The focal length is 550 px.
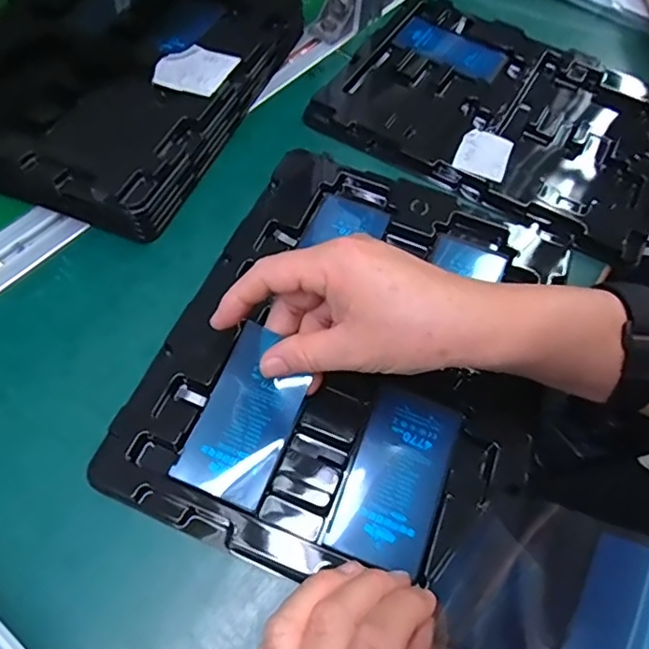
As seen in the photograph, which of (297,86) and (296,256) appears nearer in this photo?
(296,256)

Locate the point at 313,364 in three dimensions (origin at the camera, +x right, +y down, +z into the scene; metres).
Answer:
(-0.006, 0.021, 0.284)

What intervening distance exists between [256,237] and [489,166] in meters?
0.19

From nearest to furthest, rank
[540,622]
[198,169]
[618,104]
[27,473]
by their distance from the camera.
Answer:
[540,622]
[27,473]
[198,169]
[618,104]

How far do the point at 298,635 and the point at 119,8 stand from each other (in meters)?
0.48

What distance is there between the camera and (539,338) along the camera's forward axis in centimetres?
25.8

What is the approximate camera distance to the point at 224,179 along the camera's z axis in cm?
40.8

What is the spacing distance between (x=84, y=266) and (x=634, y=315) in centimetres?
32.5

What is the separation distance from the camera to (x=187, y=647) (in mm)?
256

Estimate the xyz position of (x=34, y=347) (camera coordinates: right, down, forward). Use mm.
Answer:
(-175, 14, 329)

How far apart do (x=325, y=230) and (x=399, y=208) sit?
0.06m

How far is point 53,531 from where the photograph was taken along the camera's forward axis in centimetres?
27.5

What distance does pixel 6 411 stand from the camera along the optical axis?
0.30 metres

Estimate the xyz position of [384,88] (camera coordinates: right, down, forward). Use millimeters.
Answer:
(52, -203, 469)

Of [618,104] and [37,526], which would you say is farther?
[618,104]

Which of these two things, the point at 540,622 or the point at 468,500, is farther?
the point at 468,500

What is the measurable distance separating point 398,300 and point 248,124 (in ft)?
0.86

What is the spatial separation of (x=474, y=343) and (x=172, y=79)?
0.988 ft

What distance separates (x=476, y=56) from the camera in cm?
49.9

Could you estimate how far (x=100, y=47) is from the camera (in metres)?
0.43

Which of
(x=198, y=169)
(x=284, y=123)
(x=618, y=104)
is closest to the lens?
(x=198, y=169)

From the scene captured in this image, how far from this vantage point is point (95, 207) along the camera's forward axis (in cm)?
35.5

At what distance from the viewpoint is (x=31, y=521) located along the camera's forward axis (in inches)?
10.90
